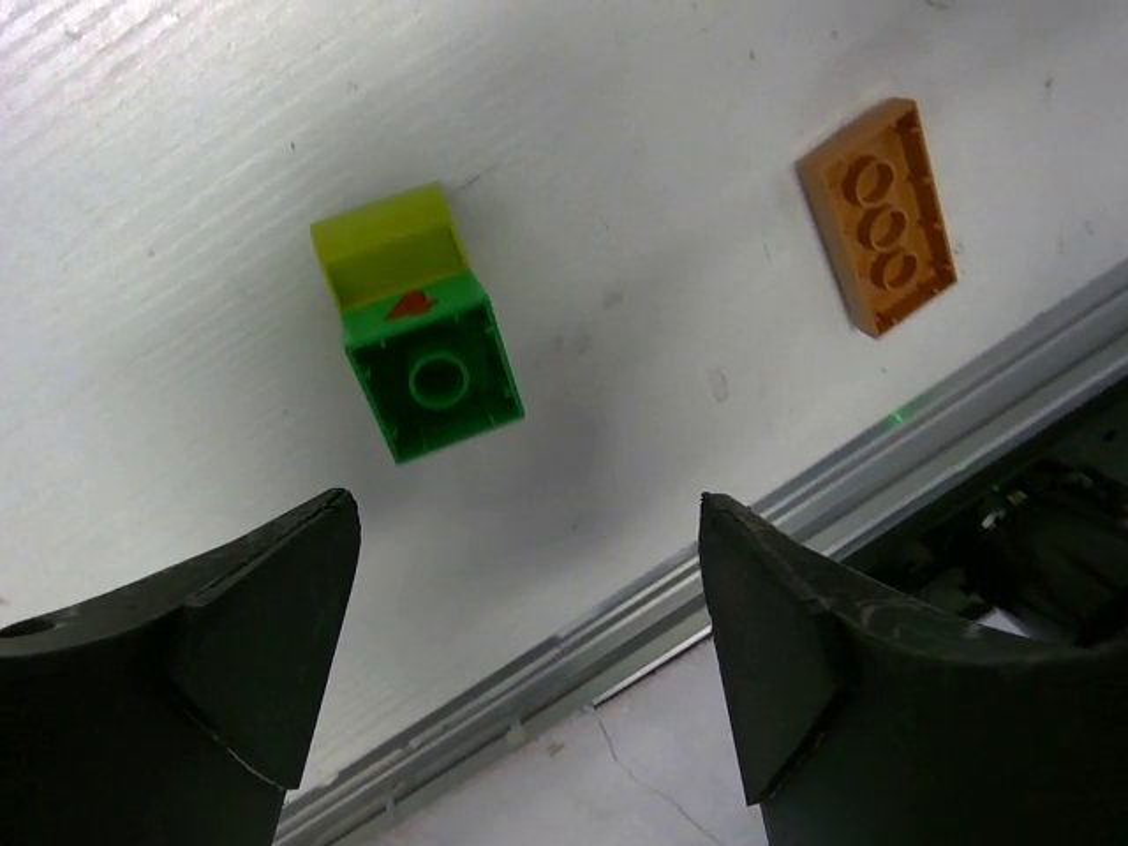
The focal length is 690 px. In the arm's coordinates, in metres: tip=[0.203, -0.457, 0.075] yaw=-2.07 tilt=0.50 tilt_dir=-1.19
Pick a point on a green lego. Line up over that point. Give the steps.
Green lego: pixel (432, 379)
Going straight down, the gripper lands at: (463, 389)
Error right in the picture: about -0.014 m
Error up in the picture: about 0.021 m
Picture right, in the arm's axes = (cos(yaw), sin(yaw)) = (cos(-2.07), sin(-2.07)) = (-0.479, -0.878)
Picture up, in the arm's axes = (-sin(yaw), cos(yaw)) = (0.878, -0.479)
Move = error right * picture right + error up * picture up = -0.014 * (-0.479, -0.878) + 0.021 * (0.878, -0.479) = (0.025, 0.002) m
Target = tip + move = (0.203, -0.457) + (0.025, 0.002) = (0.228, -0.455) m
Length of the move = sqrt(0.025^2 + 0.002^2) = 0.025 m
Already lined up (within 0.02 m)? 0.025 >= 0.02, so no
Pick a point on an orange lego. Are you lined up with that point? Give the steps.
Orange lego: pixel (876, 212)
Going straight down, the gripper lands at: (463, 389)
Error right in the picture: about 0.122 m
Error up in the picture: about 0.045 m
Picture right, in the arm's axes = (cos(yaw), sin(yaw)) = (cos(-2.07), sin(-2.07)) = (-0.479, -0.878)
Picture up, in the arm's axes = (-sin(yaw), cos(yaw)) = (0.878, -0.479)
Move = error right * picture right + error up * picture up = 0.122 * (-0.479, -0.878) + 0.045 * (0.878, -0.479) = (-0.019, -0.129) m
Target = tip + move = (0.203, -0.457) + (-0.019, -0.129) = (0.184, -0.586) m
Length of the move = sqrt((-0.019)^2 + (-0.129)^2) = 0.130 m
Lined up (within 0.02 m)? 0.130 >= 0.02, so no
